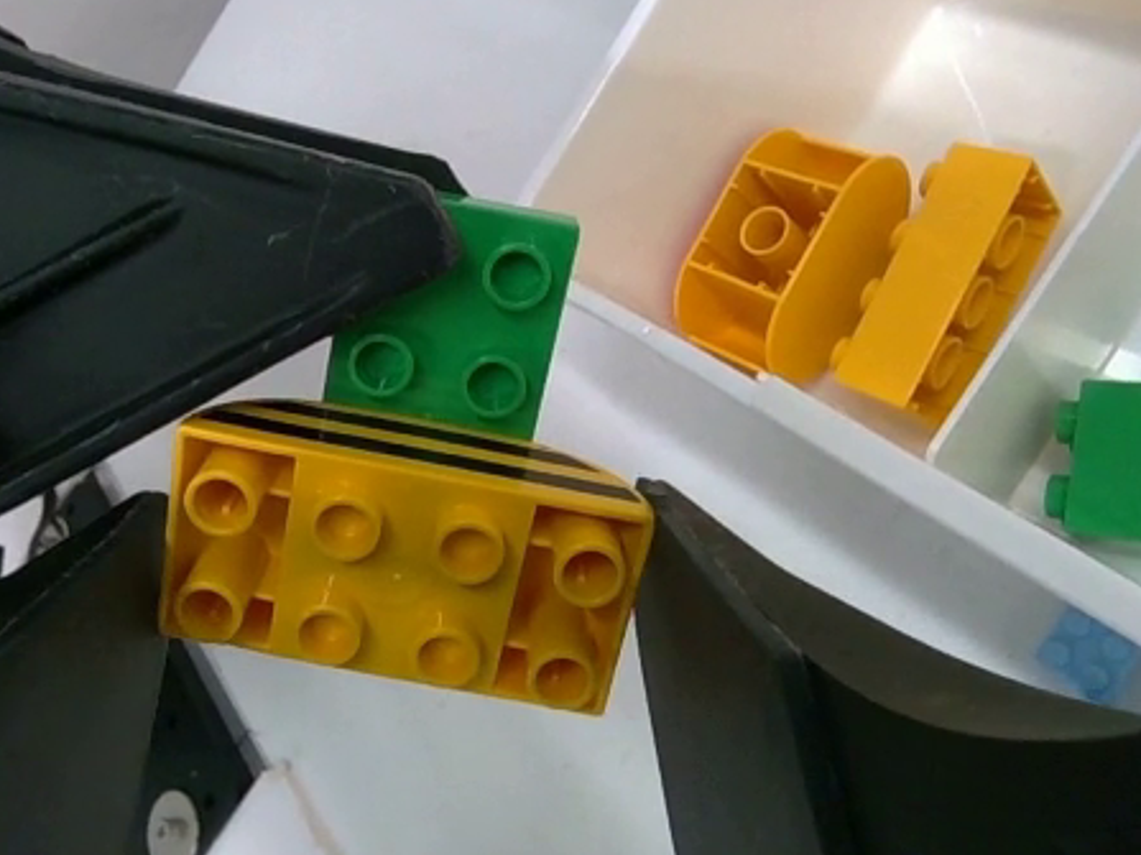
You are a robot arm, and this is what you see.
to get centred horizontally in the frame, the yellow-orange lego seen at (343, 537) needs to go right.
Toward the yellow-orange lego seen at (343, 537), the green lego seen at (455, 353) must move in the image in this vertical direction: down.
